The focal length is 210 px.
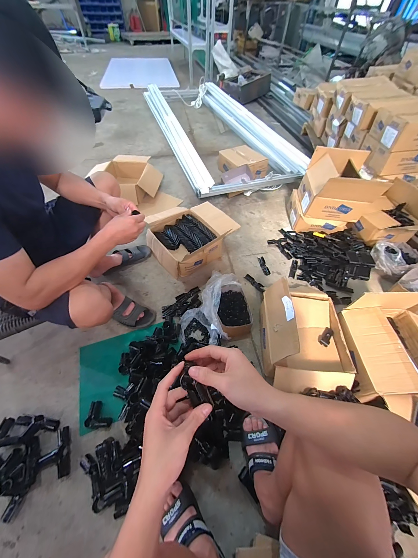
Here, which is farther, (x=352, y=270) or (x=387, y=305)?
(x=352, y=270)

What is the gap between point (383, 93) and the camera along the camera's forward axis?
127.6 cm

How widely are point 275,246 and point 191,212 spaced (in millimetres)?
538

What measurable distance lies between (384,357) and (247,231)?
2.981 feet

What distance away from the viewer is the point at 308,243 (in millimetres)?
1215

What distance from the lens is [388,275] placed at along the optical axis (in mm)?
1092

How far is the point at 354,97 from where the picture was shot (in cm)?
137.4

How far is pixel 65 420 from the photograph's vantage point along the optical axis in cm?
72.8

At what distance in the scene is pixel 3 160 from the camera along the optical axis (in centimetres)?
51.7

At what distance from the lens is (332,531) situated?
13.00 inches

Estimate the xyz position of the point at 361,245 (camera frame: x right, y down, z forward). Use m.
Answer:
(0.846, -0.183, 1.173)

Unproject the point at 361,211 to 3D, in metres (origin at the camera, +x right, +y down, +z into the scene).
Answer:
(0.850, -0.376, 1.178)

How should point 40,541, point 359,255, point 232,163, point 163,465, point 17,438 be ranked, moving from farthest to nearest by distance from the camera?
point 232,163, point 359,255, point 17,438, point 40,541, point 163,465

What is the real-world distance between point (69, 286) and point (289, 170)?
1648mm

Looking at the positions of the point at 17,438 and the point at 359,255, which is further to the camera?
the point at 359,255

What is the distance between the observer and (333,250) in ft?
3.777

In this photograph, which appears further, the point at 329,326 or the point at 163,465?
the point at 329,326

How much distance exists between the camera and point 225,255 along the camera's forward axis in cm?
122.4

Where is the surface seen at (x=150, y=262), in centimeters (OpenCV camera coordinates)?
(-32.1, -9.4, 117.1)

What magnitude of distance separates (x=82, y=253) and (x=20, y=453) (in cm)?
67.4

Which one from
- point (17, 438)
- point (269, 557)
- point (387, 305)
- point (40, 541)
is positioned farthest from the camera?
point (387, 305)

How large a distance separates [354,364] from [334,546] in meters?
0.562

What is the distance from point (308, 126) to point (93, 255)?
219.2 centimetres
